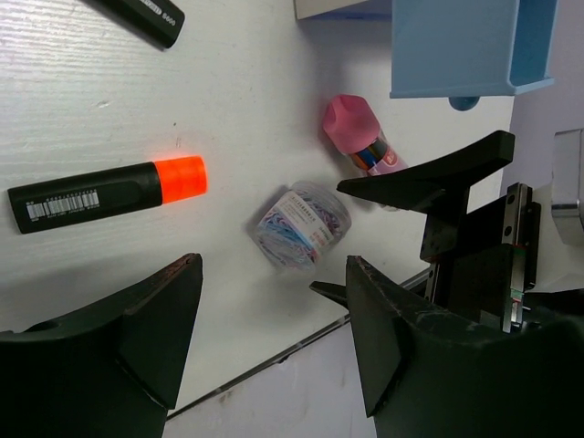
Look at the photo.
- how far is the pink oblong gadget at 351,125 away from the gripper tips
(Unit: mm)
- 189 millimeters
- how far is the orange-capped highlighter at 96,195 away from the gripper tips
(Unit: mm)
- 112 millimeters
